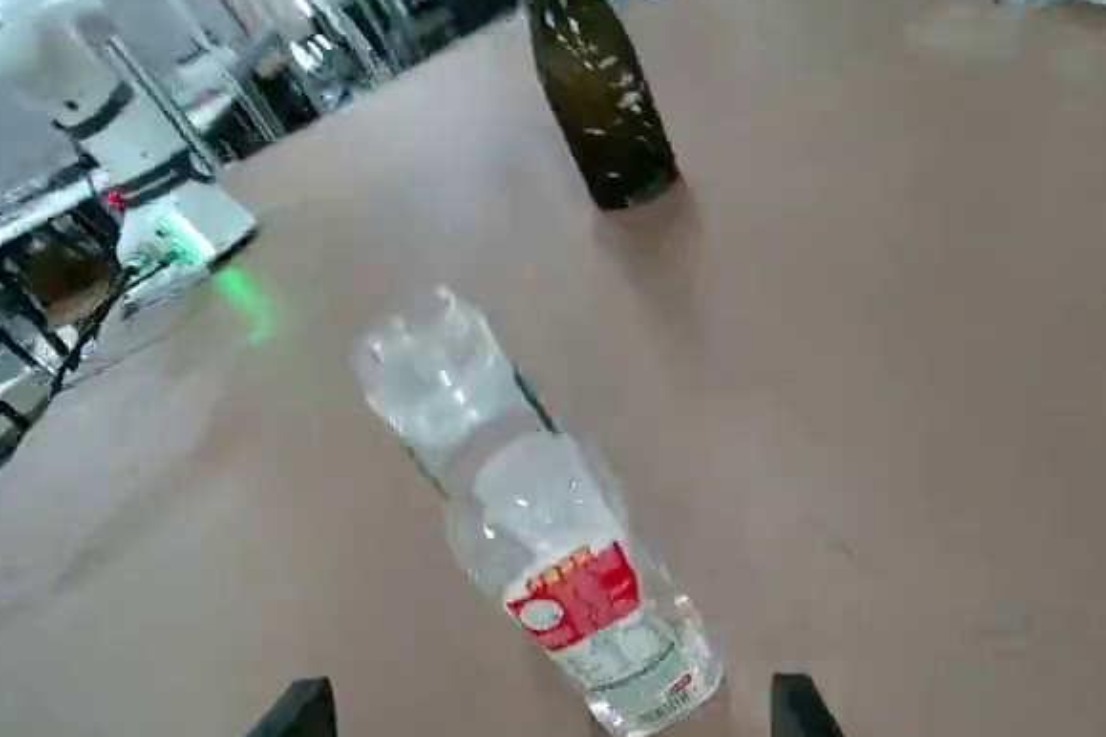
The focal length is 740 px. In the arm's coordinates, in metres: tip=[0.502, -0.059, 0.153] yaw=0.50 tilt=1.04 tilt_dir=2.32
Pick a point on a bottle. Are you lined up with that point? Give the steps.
Bottle: at (545, 541)
Going straight down, the gripper lands: below the image
Gap right in the image ≈ -0.017 m
Gap up in the image ≈ 0.059 m
Image right, in the arm's axes = (cos(yaw), sin(yaw)) = (cos(0.50), sin(0.50)) = (0.878, 0.479)
Image up, in the arm's axes = (-sin(yaw), cos(yaw)) = (-0.479, 0.878)
Move = gap right · image right + gap up · image up = -0.017 · (0.878, 0.479) + 0.059 · (-0.479, 0.878) = (-0.043, 0.044) m
New position = tip + move = (0.502, -0.059) + (-0.043, 0.044) = (0.459, -0.015) m
Distance to move = √((-0.043)² + 0.044²) = 0.062 m
Lined up (within 0.02 m)? 0.062 ≥ 0.02, so no
